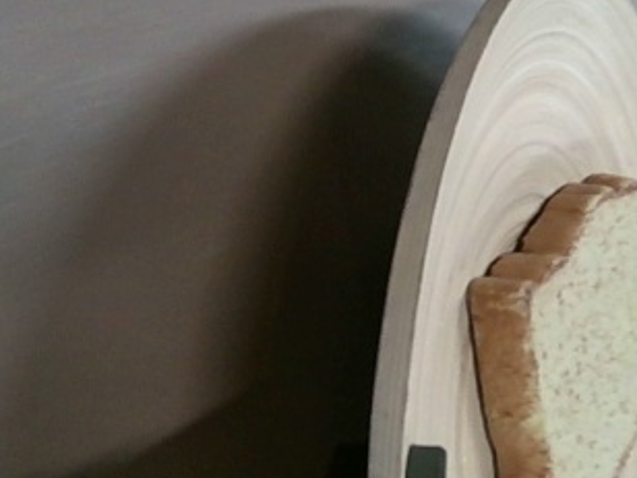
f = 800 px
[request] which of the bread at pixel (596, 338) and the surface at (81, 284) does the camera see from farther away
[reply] the bread at pixel (596, 338)
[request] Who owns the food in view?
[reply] I can't tell from the photo who owns it.
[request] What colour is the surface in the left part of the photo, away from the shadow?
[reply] It is a greyish brown.
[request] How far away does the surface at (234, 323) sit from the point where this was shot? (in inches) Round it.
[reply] approx. 8 in
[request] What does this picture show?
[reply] It shows what looks like a piece of bread on a pale round plate or board, which casts a dark shadow on the surface beside it.
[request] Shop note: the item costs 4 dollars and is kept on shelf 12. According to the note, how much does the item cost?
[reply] 4 dollars
